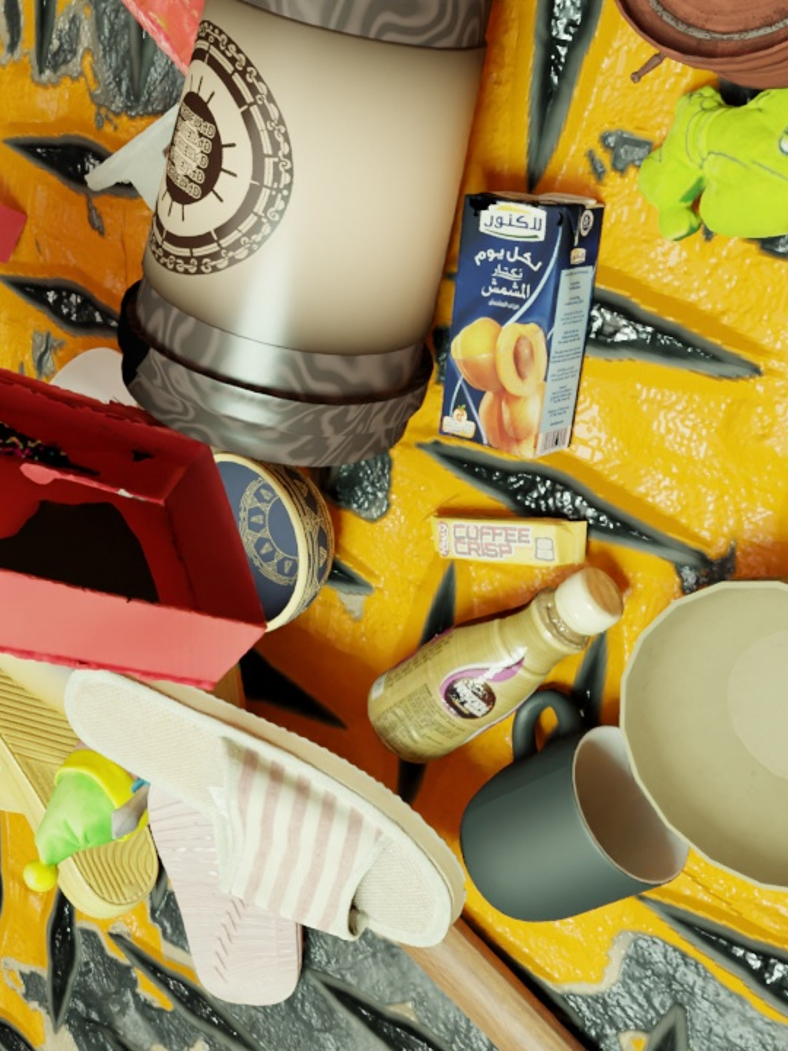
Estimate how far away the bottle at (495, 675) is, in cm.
73.9
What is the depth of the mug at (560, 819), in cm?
72.3
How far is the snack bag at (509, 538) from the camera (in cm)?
74.1
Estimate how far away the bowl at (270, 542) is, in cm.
83.3
